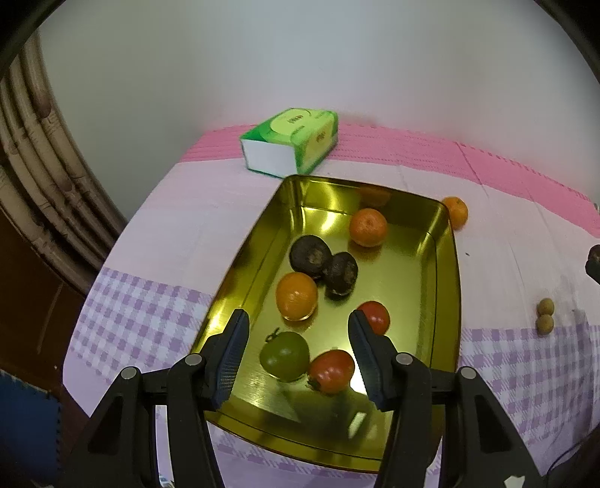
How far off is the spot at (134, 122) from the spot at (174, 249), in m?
0.534 metres
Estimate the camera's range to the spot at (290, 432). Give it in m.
Estimated at 0.141 metres.
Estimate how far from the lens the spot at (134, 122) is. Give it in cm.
It's roughly 46.1 centimetres from the lens.
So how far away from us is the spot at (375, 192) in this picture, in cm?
The spot at (375, 192) sits about 22.2 centimetres away.
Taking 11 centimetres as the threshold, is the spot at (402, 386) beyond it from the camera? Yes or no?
No
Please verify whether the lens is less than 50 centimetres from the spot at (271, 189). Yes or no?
Yes
